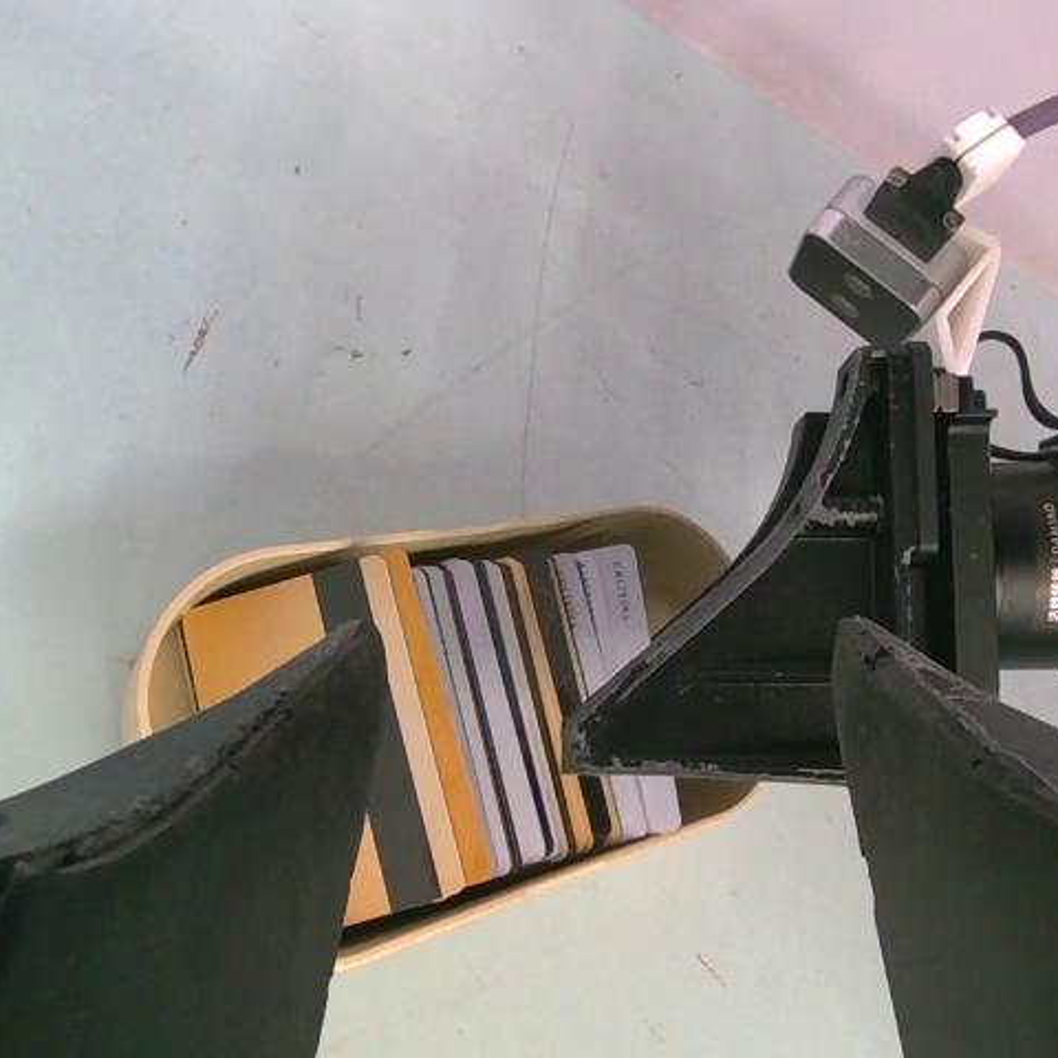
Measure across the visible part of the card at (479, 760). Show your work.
Physical size ≈ 8.4 cm
Opposite edges: (432, 568), (507, 872)
Apparent size = sqrt((507 - 432)^2 + (872 - 568)^2) = 313 px
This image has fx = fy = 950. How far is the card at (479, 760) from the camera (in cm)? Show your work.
Depth = focal length * physical size / apparent size = 950 * 8.4 / 313 = 25.5 cm
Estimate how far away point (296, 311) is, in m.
0.310
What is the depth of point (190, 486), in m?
0.274
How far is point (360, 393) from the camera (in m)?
0.314
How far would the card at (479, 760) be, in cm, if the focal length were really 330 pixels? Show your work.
Depth = focal length * physical size / apparent size = 330 * 8.4 / 313 = 8.9 cm
